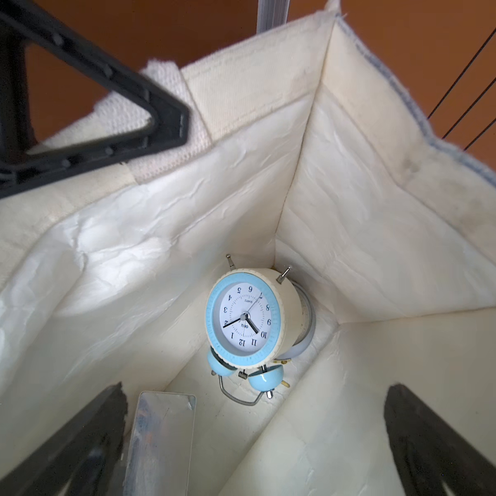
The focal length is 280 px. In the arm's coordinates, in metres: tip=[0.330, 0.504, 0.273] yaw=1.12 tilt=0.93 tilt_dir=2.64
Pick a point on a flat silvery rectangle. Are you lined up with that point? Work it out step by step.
Flat silvery rectangle: pixel (163, 439)
Going straight down, the gripper lands at: (243, 393)
Gap right in the picture ≈ -0.077 m
Gap up in the picture ≈ -0.037 m
Picture right, in the arm's axes = (cos(yaw), sin(yaw)) = (cos(1.12), sin(1.12)) = (0.436, 0.900)
Picture up, in the arm's axes = (-sin(yaw), cos(yaw)) = (-0.900, 0.436)
Move = gap right · picture right + gap up · picture up = -0.077 · (0.436, 0.900) + (-0.037) · (-0.900, 0.436) = (0.000, -0.085) m
Goal = tip + move = (0.330, 0.504) + (0.000, -0.085) = (0.330, 0.419) m
Length of the move = √(0.000² + (-0.085)²) = 0.085 m
Lined up (within 0.02 m)? 0.085 ≥ 0.02, so no
